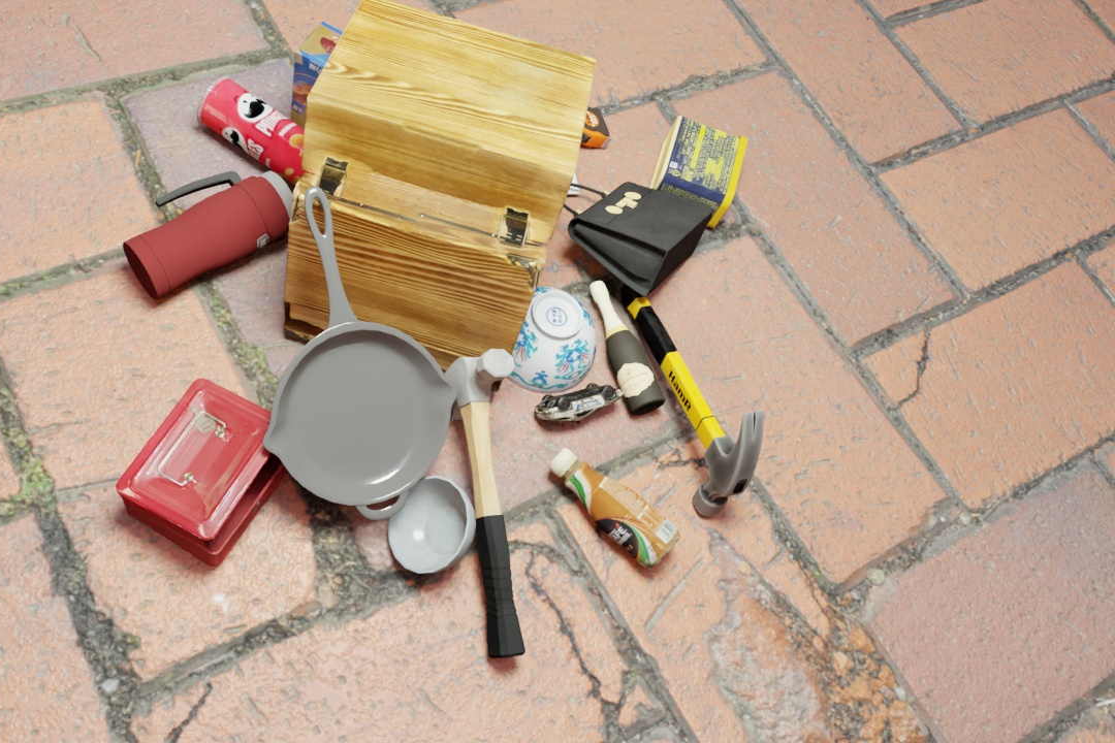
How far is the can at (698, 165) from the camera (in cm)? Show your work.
Opposite edges: (741, 136), (709, 228)
Physical size ≈ 13.9 cm
Size in the image = √((741 − 709)² + (228 − 136)²) = 97 px
Focal length ≈ 950 px
Distance = focal length × physical size / size in the image = 950 × 13.9 / 97 = 136.1 cm
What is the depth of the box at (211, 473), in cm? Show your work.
Opposite edges: (257, 404), (162, 535)
Physical size ≈ 17.2 cm
Size in the image = √((257 − 162)² + (535 − 404)²) = 162 px
Distance = focal length × physical size / size in the image = 950 × 17.2 / 162 = 100.9 cm
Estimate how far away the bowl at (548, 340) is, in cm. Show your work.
Opposite edges: (568, 293), (532, 391)
Physical size ≈ 13.1 cm
Size in the image = √((568 − 532)² + (391 − 293)²) = 104 px
Distance = focal length × physical size / size in the image = 950 × 13.1 / 104 = 119.7 cm
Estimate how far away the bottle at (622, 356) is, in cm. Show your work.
Opposite edges: (592, 281), (650, 411)
Physical size ≈ 18.2 cm
Size in the image = √((650 − 592)² + (411 − 281)²) = 142 px
Distance = focal length × physical size / size in the image = 950 × 18.2 / 142 = 121.8 cm
